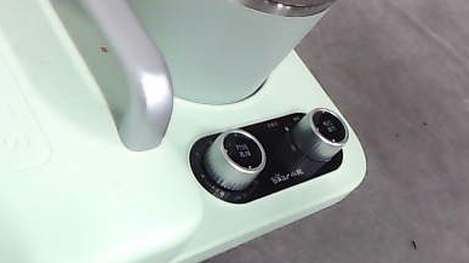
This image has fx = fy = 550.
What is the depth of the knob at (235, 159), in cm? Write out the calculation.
Physical size ≈ 3.2 cm
Opposite edges: (215, 139), (253, 178)
Size in pixels = √((253 − 215)² + (178 − 139)²) = 54 px
Distance = focal length × physical size ÷ size in pixels = 550 × 3.2 ÷ 54 = 32.6 cm
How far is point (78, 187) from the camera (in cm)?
25.4
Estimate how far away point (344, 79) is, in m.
0.553
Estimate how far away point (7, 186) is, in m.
0.241
